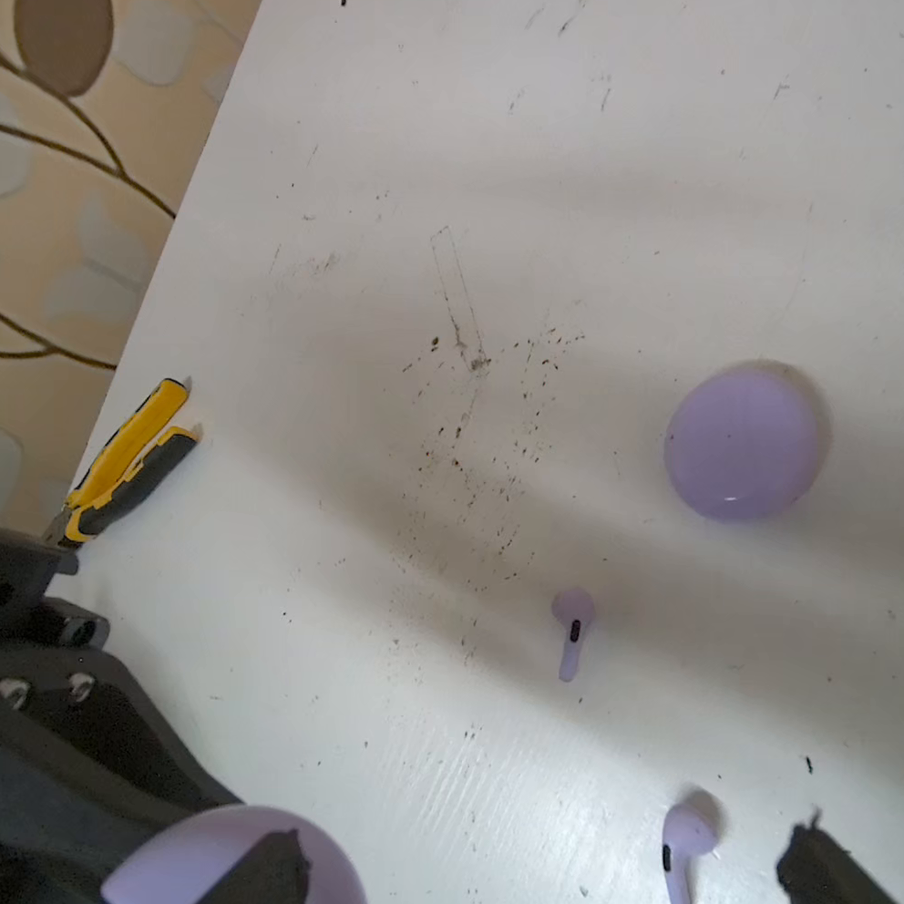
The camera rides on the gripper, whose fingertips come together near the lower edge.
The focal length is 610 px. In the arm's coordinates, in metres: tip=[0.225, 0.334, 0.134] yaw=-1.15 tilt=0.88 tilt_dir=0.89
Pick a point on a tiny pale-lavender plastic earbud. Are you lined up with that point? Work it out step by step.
Tiny pale-lavender plastic earbud: pixel (571, 607)
Spot straight below the gripper: (721, 786)
Gap right in the image ≈ -0.048 m
Gap up in the image ≈ 0.057 m
Image right, in the arm's axes = (cos(yaw), sin(yaw)) = (cos(-1.15), sin(-1.15)) = (0.408, -0.913)
Image up, in the arm's axes = (-sin(yaw), cos(yaw)) = (0.913, 0.408)
Move = gap right × image right + gap up × image up = -0.048 × (0.408, -0.913) + 0.057 × (0.913, 0.408) = (0.032, 0.067) m
New position = tip + move = (0.225, 0.334) + (0.032, 0.067) = (0.257, 0.401) m
Distance to move = √(0.032² + 0.067²) = 0.074 m
Lined up (within 0.02 m)? 0.074 ≥ 0.02, so no
